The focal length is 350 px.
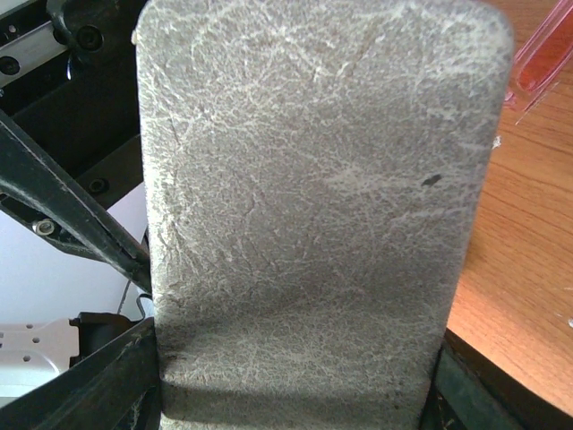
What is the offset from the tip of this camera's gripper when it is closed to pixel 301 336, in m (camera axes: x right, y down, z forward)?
(0.002, -0.004, -0.015)

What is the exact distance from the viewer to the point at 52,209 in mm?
82

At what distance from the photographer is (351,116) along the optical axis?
6.4 cm

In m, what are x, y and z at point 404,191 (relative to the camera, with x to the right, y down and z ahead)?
(0.023, -0.004, 0.068)

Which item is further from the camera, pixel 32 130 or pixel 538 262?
pixel 538 262

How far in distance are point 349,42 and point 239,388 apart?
0.08 metres

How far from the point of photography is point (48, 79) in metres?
0.12

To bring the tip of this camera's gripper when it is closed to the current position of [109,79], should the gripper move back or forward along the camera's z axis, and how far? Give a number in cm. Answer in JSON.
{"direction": "forward", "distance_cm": 3.2}

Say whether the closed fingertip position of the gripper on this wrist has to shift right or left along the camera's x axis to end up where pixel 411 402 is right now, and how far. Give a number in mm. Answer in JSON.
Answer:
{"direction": "right", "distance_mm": 29}

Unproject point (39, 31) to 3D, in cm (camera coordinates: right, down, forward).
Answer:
(-8.1, -6.0, 11.4)

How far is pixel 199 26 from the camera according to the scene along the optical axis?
0.197 ft

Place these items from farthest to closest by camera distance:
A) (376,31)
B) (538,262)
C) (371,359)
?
(538,262)
(371,359)
(376,31)

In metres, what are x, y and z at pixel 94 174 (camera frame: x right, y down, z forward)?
(-0.075, -0.015, 0.136)

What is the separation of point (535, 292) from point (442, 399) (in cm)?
14.6

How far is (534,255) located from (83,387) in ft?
0.71

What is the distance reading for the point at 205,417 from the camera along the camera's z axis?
3.46 inches

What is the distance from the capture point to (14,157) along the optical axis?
0.09 meters

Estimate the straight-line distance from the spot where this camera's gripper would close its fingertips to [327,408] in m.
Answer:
0.02

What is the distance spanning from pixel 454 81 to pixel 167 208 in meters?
0.06

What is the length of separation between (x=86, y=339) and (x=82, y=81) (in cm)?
33.0

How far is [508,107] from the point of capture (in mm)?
215

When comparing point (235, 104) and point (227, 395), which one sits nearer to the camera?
point (235, 104)

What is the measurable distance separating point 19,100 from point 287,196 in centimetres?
11.0

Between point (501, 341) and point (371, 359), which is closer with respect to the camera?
point (371, 359)

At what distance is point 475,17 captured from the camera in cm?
5.7

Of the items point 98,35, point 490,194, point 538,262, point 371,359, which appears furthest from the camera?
point 490,194

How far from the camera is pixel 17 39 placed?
11.2 centimetres
